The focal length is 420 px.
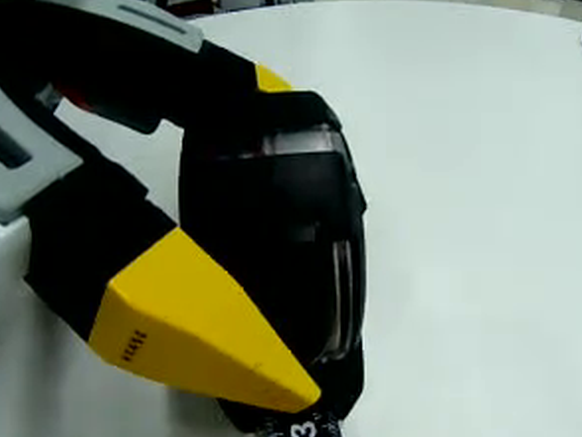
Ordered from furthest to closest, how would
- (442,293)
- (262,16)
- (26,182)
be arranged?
1. (262,16)
2. (442,293)
3. (26,182)

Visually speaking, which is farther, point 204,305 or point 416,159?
point 416,159

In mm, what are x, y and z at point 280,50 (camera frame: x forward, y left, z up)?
(335, 10, 143)

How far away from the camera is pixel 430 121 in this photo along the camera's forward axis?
24.6 cm

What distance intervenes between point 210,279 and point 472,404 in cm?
10.3

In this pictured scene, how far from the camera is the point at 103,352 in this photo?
0.266 ft

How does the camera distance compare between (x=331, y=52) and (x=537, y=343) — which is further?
(x=331, y=52)

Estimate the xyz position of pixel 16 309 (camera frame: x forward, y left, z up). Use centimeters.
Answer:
(16.6, 13.2, -3.8)

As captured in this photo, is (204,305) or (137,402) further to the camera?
(137,402)

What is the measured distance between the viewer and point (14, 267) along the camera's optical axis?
0.070 metres

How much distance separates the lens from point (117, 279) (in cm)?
7.3

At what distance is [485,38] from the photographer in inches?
14.17

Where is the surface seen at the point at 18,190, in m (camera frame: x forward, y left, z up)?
(0.070, 0.053, 0.007)

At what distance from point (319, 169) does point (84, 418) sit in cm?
12.3

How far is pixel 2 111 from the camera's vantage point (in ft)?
0.250

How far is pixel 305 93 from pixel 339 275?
5.2cm

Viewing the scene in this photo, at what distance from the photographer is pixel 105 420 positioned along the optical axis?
128 mm

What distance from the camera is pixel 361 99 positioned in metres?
0.267

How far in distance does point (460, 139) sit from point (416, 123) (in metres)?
0.028

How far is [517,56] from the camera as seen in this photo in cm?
33.3

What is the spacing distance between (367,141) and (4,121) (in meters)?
0.190

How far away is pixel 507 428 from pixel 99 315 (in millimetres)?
130

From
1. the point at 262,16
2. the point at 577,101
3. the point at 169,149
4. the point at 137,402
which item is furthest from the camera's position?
the point at 262,16
